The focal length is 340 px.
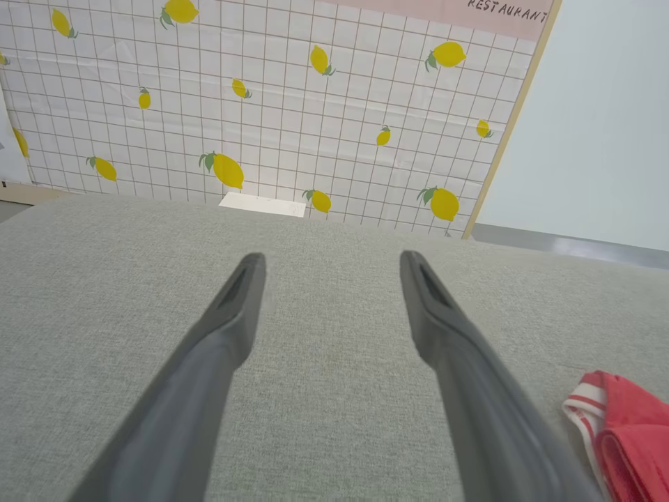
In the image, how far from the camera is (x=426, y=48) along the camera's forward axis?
0.744 meters

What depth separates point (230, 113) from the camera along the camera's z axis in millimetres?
822

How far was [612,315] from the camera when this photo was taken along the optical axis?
1.106 feet

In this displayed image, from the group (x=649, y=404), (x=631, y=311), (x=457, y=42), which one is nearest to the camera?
(x=649, y=404)

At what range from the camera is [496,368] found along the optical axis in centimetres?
6.8

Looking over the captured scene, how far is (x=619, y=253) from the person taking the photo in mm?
1258

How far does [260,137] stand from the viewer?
855mm

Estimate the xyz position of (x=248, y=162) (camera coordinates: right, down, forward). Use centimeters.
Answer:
(-23.1, -24.1, 89.2)

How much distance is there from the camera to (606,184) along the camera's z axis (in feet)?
3.629

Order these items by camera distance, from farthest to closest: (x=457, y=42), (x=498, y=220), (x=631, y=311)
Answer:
(x=498, y=220) → (x=457, y=42) → (x=631, y=311)

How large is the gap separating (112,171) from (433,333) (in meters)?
1.086

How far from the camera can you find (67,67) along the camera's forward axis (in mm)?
758

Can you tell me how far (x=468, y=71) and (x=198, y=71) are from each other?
2.064 ft

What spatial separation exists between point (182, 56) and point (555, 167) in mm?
1117

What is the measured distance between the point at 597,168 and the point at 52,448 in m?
1.383

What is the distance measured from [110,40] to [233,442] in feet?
3.048

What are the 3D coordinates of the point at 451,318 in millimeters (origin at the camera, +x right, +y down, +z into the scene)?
(26, 15, 79)

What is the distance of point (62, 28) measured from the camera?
0.710m

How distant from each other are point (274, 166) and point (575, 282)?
71.7cm

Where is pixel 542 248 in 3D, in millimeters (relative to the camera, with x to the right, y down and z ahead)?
(751, -10, 1248)

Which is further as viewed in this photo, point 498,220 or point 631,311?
point 498,220

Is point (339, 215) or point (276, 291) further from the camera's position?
point (339, 215)

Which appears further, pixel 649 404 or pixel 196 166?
pixel 196 166
